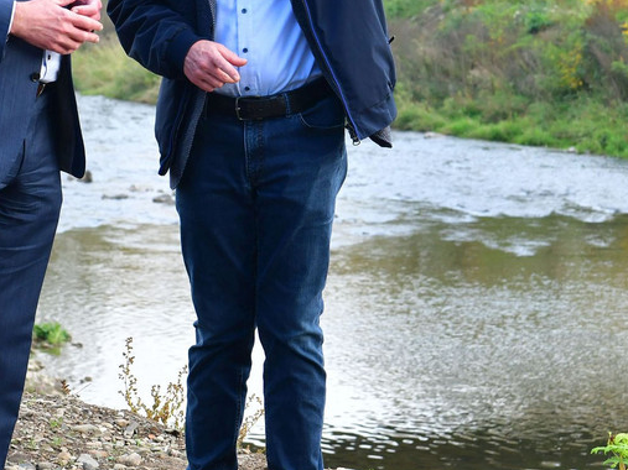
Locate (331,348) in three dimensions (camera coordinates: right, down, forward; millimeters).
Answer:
(126, 854, 12152)

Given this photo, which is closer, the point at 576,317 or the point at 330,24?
the point at 330,24

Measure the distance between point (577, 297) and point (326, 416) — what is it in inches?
198

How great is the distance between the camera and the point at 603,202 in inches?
782

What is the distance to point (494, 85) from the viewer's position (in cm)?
2747

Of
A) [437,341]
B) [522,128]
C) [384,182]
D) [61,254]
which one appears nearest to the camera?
[437,341]

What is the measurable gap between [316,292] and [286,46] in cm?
73

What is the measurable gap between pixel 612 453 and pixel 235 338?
5007 mm

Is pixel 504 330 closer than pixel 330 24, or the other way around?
pixel 330 24

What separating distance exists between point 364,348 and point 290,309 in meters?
7.63

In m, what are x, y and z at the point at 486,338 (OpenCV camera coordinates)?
(1.35, 0.81, 12.86)

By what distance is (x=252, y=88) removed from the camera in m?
4.64

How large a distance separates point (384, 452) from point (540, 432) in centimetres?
122

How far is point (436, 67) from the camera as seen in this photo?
2858cm

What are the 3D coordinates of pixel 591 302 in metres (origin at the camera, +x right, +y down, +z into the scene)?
(2.43, 0.59, 14.37)

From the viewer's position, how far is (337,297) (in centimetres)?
1407

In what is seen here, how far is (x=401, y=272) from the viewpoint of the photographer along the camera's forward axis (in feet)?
50.5

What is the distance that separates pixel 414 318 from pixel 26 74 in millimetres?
9413

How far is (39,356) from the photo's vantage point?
36.6 feet

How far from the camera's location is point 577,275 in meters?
15.6

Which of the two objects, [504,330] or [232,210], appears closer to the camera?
[232,210]

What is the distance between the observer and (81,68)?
3210 centimetres

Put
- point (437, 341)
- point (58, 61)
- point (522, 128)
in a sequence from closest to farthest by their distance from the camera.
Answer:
1. point (58, 61)
2. point (437, 341)
3. point (522, 128)
